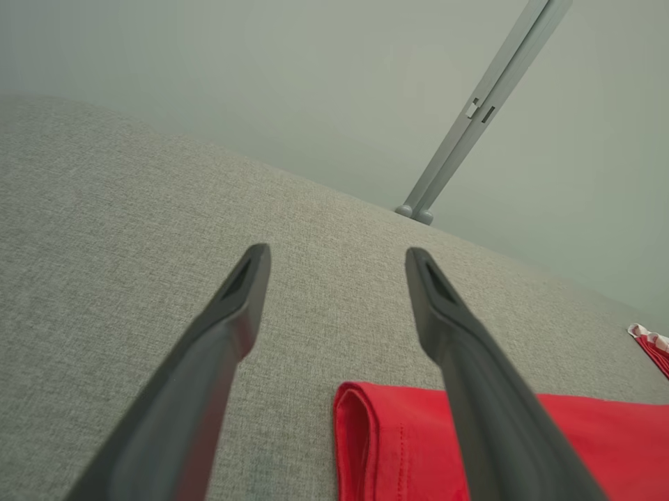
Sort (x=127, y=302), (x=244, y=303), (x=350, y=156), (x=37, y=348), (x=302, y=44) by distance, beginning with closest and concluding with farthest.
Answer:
1. (x=244, y=303)
2. (x=37, y=348)
3. (x=127, y=302)
4. (x=302, y=44)
5. (x=350, y=156)

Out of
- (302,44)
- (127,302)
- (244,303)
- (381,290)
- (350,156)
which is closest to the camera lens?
(244,303)

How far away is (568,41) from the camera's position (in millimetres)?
567

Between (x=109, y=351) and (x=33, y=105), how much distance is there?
10.42 inches

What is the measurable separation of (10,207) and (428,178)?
2.173 ft

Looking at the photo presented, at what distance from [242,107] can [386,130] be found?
26.6 cm

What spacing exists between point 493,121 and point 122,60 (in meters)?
0.67

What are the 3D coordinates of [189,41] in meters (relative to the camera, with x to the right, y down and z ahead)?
(-0.232, -0.337, 0.526)

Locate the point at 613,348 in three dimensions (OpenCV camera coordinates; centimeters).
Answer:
(29.6, 10.4, 36.1)

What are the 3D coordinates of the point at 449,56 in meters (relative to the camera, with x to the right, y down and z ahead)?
(0.196, -0.330, 0.566)

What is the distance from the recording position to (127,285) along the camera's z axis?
18.6cm

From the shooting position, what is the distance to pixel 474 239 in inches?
31.54

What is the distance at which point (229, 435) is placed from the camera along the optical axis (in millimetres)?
154

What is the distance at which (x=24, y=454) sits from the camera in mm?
120

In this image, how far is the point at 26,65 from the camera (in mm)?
528

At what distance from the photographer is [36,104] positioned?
0.28 m

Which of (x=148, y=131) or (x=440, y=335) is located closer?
(x=440, y=335)

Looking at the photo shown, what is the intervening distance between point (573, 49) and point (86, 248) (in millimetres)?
762

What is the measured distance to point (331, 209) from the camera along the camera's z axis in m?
0.34

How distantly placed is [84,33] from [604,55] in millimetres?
875

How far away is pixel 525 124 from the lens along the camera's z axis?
651 millimetres

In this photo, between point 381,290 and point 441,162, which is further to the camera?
point 441,162

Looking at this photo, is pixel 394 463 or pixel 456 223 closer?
pixel 394 463
